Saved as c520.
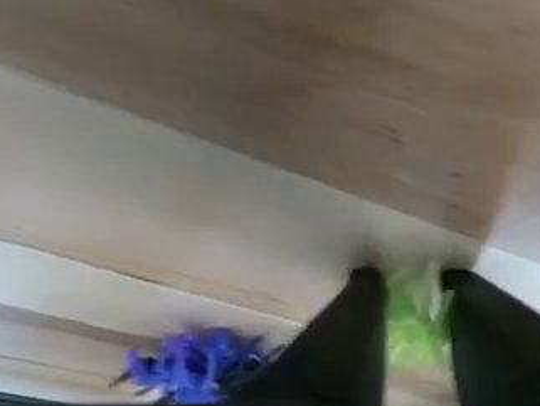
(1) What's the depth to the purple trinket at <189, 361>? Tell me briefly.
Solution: Maybe 147 millimetres.
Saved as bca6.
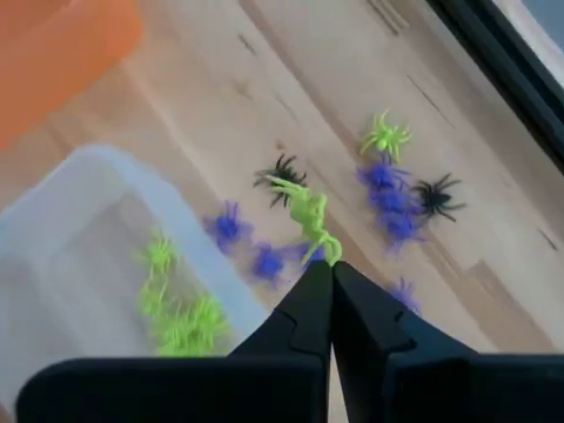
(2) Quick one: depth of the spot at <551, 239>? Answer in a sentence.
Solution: It's about 226 millimetres away.
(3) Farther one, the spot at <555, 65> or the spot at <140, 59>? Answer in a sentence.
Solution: It's the spot at <140, 59>.
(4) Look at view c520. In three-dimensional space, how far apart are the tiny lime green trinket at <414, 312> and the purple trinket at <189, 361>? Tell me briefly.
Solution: Straight line: 67 millimetres.
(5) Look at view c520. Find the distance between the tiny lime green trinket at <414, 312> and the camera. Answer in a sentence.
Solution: I'd say 105 millimetres.
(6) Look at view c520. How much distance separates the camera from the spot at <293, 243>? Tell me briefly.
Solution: About 100 millimetres from the camera.
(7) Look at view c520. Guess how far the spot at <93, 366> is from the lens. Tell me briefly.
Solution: About 181 millimetres from the camera.
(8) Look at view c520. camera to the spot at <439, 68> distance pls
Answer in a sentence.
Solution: It's roughly 61 millimetres from the lens.
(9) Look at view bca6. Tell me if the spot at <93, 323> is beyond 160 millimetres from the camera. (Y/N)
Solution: Y
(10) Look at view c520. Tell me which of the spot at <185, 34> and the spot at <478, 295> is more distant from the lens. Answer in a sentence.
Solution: The spot at <478, 295> is more distant.
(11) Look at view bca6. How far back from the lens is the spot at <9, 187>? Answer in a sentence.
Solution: That's 275 millimetres.
